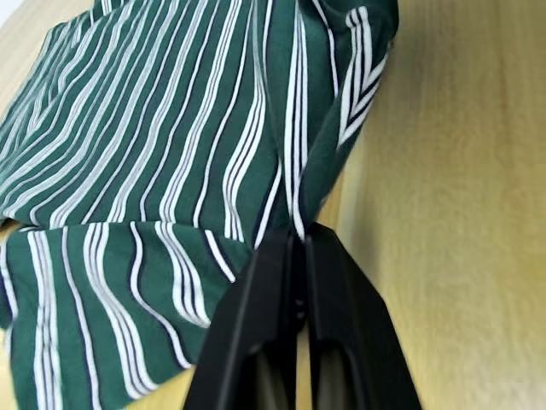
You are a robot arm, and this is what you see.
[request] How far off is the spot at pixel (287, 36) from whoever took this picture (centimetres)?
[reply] 13.6 centimetres
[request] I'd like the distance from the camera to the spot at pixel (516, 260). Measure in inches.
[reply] 3.7 inches
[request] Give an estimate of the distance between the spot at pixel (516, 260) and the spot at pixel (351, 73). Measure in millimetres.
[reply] 95 millimetres
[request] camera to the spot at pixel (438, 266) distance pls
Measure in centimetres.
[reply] 10.3 centimetres
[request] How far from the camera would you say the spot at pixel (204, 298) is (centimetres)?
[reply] 12.2 centimetres
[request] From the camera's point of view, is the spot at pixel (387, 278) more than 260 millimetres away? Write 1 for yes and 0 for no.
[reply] 0
